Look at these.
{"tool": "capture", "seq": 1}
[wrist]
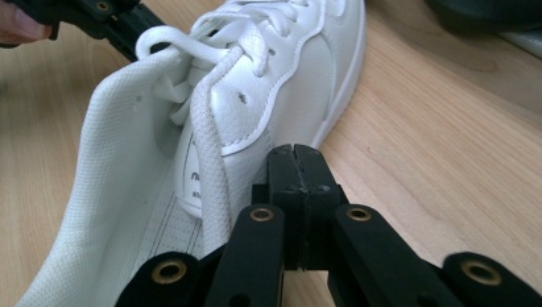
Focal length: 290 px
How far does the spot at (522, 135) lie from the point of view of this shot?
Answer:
about 15.8 centimetres
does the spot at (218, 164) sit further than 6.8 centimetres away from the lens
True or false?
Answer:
true
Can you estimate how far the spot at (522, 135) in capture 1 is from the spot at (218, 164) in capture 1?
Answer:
about 17.0 centimetres
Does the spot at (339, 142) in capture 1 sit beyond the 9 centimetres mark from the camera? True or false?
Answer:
true
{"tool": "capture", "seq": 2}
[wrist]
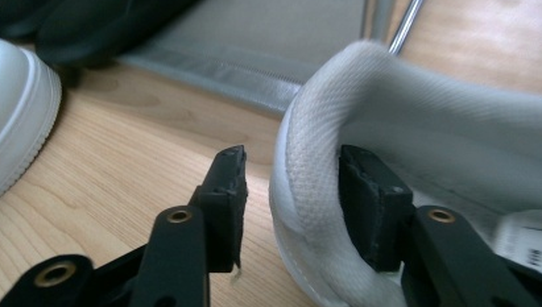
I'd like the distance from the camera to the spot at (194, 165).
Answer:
about 19.0 centimetres
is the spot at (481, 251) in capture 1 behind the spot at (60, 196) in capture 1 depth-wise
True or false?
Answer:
false
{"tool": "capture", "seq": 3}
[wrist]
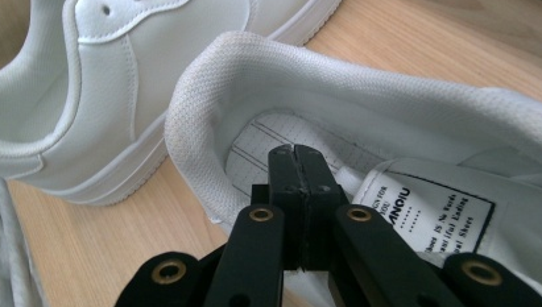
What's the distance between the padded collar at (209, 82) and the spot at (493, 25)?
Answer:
about 19.0 centimetres
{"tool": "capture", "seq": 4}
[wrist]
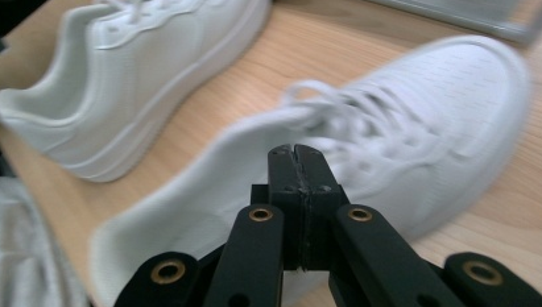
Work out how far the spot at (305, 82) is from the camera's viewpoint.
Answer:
about 26.4 centimetres
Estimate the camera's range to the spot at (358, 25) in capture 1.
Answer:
about 17.7 centimetres
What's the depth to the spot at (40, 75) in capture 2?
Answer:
about 21.9 centimetres
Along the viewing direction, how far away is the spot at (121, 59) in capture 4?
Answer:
about 21.8 centimetres
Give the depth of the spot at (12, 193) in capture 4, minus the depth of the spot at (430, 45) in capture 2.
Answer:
10.5 centimetres
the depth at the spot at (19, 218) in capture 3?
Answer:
about 22.7 centimetres
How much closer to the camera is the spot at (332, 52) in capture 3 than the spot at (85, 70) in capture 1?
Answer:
6.2 centimetres
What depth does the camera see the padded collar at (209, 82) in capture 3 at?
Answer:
about 9.2 centimetres
